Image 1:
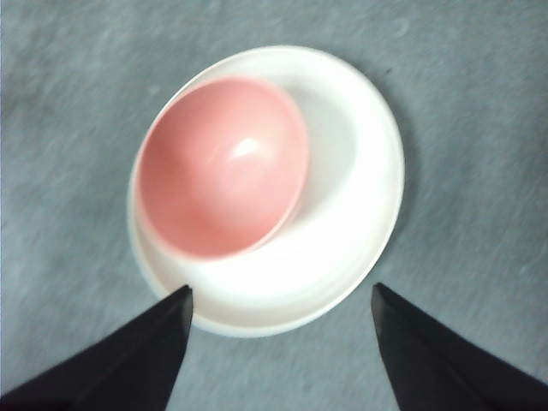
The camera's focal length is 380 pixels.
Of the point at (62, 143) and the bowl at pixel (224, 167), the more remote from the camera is the point at (62, 143).
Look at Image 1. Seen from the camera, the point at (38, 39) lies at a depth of 396 millimeters.
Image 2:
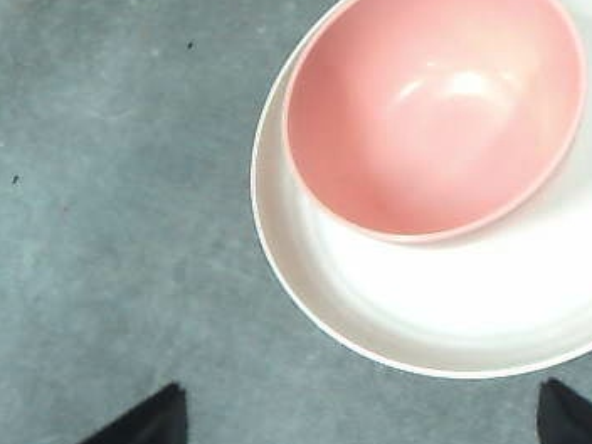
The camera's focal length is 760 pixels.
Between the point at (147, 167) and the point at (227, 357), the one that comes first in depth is the point at (227, 357).
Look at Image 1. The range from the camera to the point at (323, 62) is 279 millimeters.
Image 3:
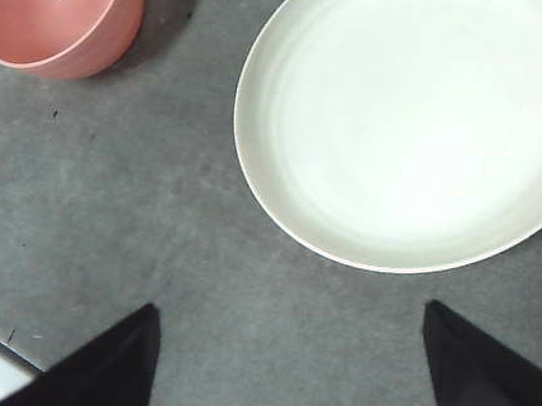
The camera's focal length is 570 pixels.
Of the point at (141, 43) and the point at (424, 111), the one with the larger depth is the point at (141, 43).
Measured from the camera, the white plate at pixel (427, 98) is 319 millimeters away.
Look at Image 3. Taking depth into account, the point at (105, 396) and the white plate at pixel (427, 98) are 267 millimeters apart.
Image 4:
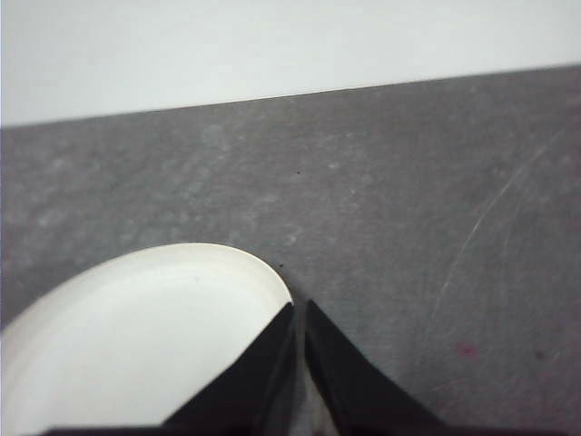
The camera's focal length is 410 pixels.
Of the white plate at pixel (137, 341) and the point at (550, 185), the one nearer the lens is the white plate at pixel (137, 341).
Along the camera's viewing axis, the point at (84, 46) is 663 millimeters out.
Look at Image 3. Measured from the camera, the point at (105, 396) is 96 millimeters away.
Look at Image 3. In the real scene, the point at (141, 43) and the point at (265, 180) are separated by 161 millimeters, point to point.
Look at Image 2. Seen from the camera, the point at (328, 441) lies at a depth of 313 millimeters.
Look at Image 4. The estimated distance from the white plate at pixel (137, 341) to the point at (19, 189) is 382 millimeters.
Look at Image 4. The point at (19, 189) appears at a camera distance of 536 millimeters.
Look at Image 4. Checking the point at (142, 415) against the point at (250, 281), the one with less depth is the point at (142, 415).
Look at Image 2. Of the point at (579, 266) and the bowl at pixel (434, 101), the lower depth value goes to the point at (579, 266).
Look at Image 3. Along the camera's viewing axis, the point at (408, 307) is 293 millimeters out.
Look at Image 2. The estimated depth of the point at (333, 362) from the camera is 325 millimeters.
